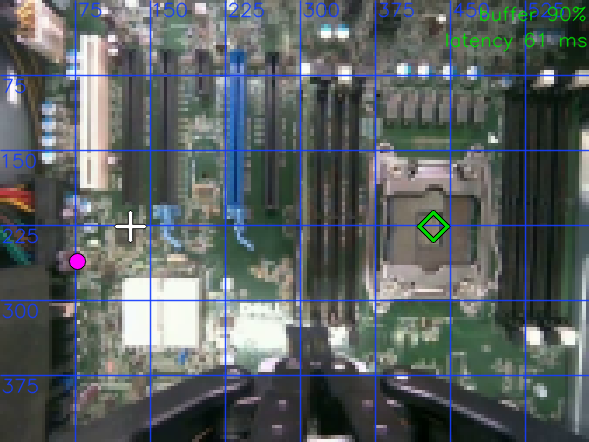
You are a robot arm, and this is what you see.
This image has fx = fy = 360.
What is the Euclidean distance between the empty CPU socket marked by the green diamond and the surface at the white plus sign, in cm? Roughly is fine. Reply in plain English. Just about 18 cm.
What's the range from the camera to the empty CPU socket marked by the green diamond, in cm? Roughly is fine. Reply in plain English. 22 cm.
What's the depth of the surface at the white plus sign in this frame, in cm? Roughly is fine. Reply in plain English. 22 cm from the camera.
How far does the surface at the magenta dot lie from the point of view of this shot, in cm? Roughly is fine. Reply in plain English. The camera is 21 cm from the surface at the magenta dot.
